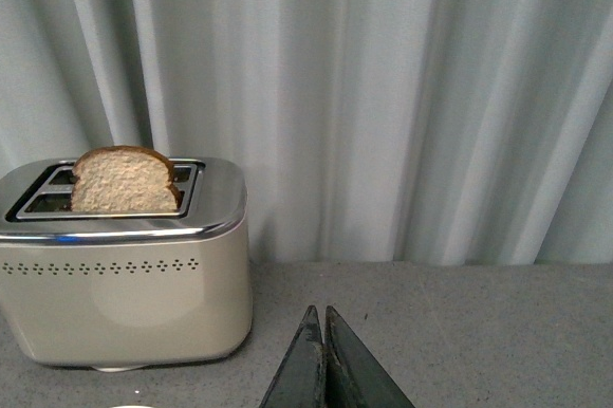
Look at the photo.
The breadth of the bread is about 0.060m.
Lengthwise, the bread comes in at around 0.090m.
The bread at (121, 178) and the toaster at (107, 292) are 0.105m apart.
